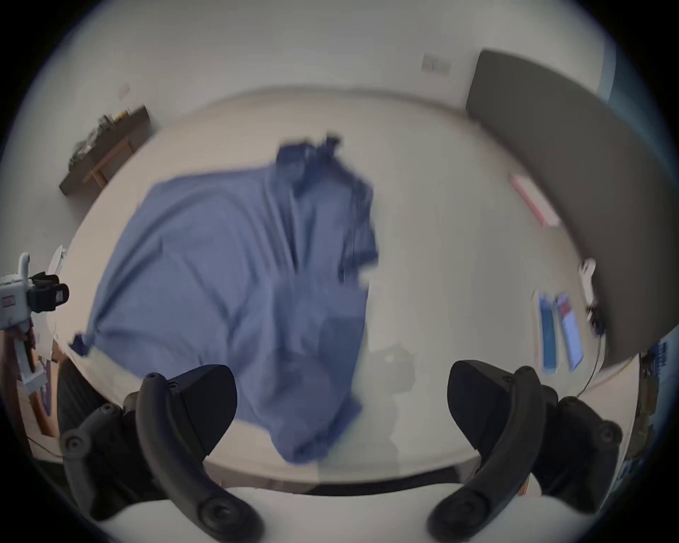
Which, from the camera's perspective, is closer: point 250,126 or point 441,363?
point 441,363

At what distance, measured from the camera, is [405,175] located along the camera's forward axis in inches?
15.47

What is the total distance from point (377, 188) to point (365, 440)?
1.336ft

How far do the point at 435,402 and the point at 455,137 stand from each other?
819mm

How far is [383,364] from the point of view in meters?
0.224

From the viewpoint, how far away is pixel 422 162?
0.430 metres

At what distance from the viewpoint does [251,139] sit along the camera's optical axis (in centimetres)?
47.9

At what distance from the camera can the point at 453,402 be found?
7.2 centimetres

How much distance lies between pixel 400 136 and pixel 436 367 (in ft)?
1.972

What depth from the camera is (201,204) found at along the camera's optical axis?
341mm

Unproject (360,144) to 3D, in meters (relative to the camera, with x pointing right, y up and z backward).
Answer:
(0.055, 0.335, -0.457)

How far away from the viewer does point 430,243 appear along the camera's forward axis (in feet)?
1.010

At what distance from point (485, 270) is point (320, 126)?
0.588 m

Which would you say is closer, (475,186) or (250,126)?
(475,186)

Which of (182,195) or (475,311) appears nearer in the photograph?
(475,311)

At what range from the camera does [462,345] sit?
0.233 m

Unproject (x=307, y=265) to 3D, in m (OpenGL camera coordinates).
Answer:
(-0.042, 0.009, -0.268)
